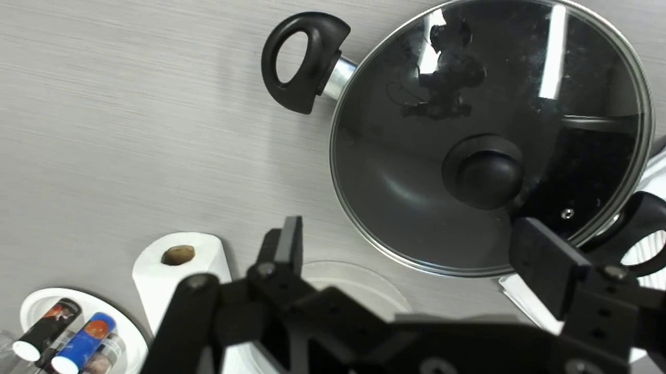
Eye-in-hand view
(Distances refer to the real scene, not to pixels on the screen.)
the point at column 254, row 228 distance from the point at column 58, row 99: 28.4 centimetres
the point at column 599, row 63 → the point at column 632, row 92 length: 3.4 centimetres
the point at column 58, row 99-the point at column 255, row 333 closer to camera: The point at column 255, row 333
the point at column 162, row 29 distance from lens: 40.7 centimetres
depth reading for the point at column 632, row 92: 29.0 centimetres
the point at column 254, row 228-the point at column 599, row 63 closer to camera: The point at column 599, row 63
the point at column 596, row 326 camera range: 8.7 centimetres
